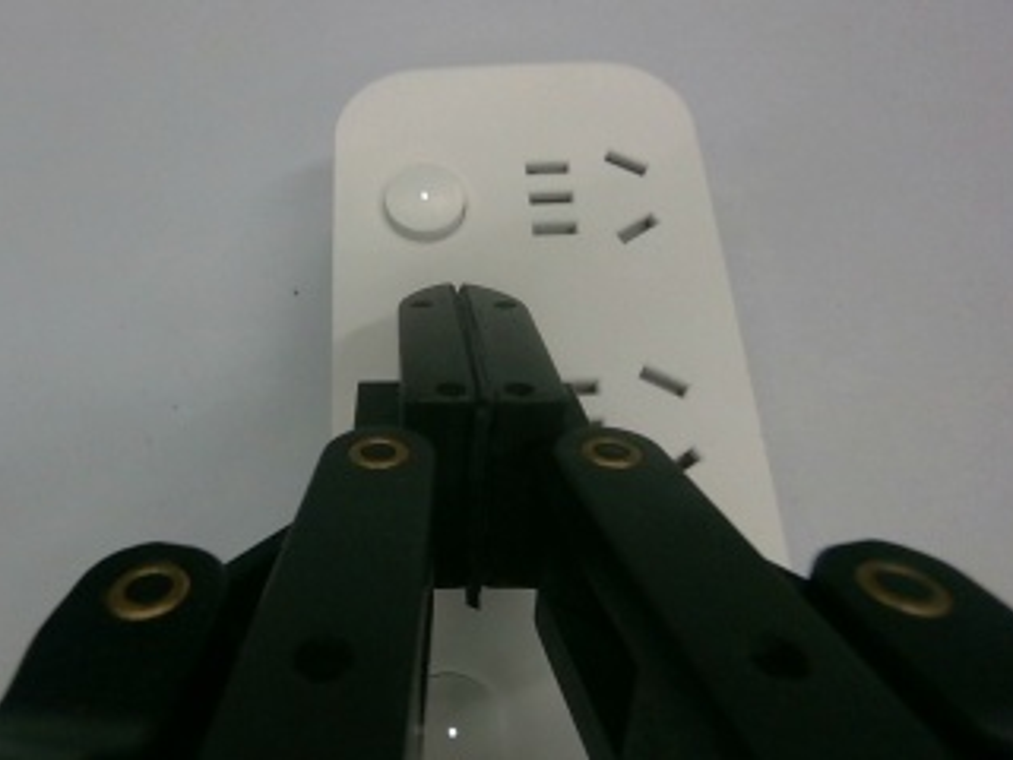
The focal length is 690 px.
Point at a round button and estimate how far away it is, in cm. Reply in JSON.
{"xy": [425, 194], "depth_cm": 12.6}
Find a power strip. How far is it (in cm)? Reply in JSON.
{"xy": [523, 182], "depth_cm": 12.8}
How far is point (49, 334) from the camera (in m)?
0.155
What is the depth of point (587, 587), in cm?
7.0
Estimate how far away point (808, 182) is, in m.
0.163
